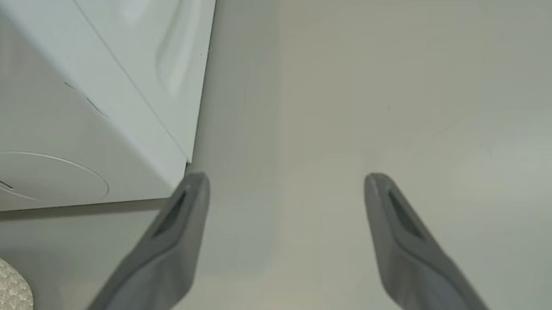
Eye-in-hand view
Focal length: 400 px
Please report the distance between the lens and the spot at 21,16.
The camera depth at the spot at 21,16 is 22.8 cm.
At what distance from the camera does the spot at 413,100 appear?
The z-distance from the camera to the spot at 413,100 is 47.7 cm.
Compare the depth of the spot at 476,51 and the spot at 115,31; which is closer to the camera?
Of the spot at 476,51 and the spot at 115,31, the camera is closer to the spot at 115,31.
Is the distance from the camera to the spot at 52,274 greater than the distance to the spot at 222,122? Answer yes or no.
No.
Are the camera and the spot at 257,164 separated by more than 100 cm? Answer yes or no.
No.
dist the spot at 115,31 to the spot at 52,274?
As the crow flies, the spot at 115,31 to the spot at 52,274 is 28.2 cm.
